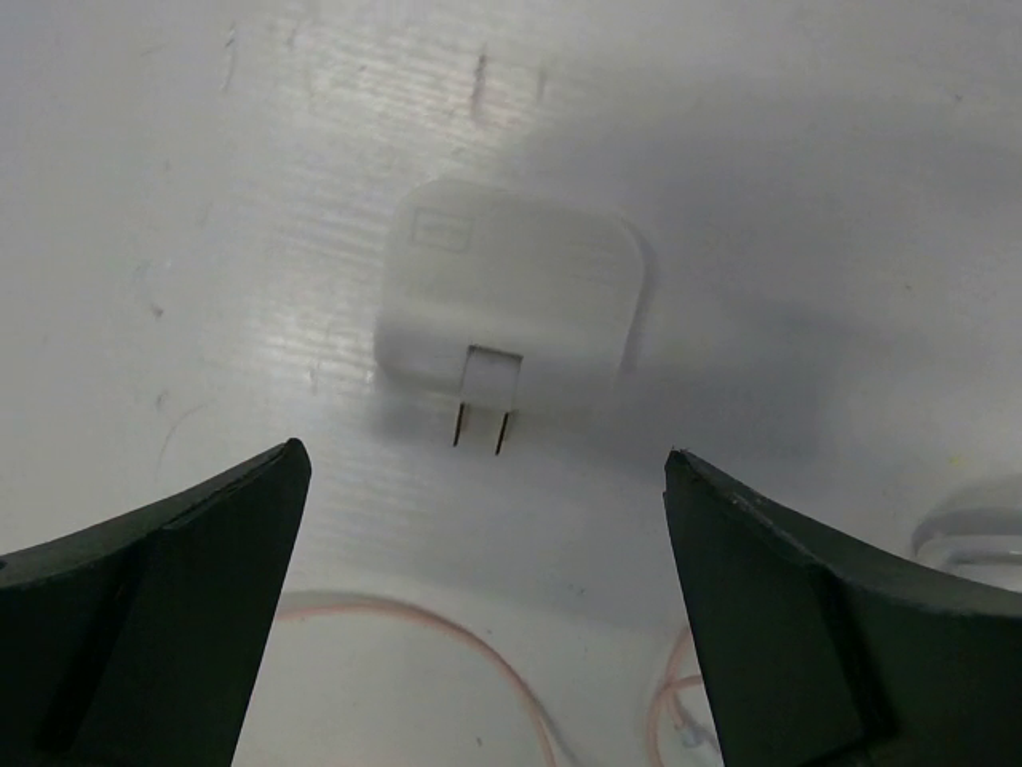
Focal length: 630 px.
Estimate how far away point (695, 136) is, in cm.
15.8
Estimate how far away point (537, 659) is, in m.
0.215
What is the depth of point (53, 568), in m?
0.075
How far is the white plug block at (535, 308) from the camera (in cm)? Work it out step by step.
True span ≈ 6.4 cm
Endpoints: (385, 273), (629, 330)
Span in pixels = sqrt((629 - 385)^2 + (330 - 273)^2) = 251 px
Depth = focal length * true span / span in pixels = 630 * 6.4 / 251 = 16.1 cm
